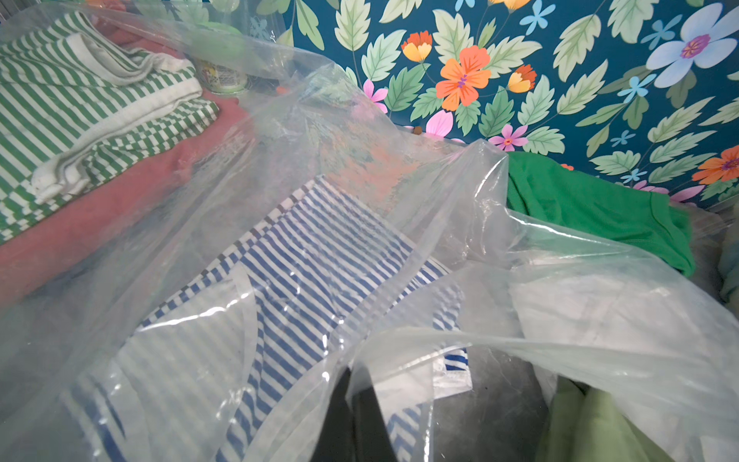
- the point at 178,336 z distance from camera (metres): 0.21
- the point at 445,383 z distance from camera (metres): 0.21
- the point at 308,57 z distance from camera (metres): 0.37
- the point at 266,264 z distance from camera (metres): 0.25
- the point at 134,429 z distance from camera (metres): 0.17
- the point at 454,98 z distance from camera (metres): 0.40
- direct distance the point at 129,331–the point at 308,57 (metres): 0.36
